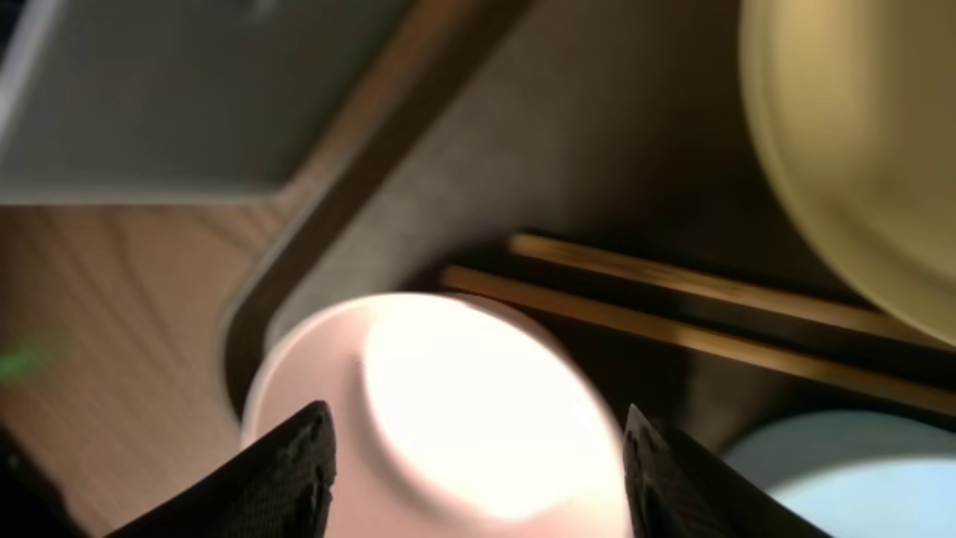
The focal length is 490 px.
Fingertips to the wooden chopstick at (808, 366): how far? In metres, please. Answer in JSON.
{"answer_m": 0.125}
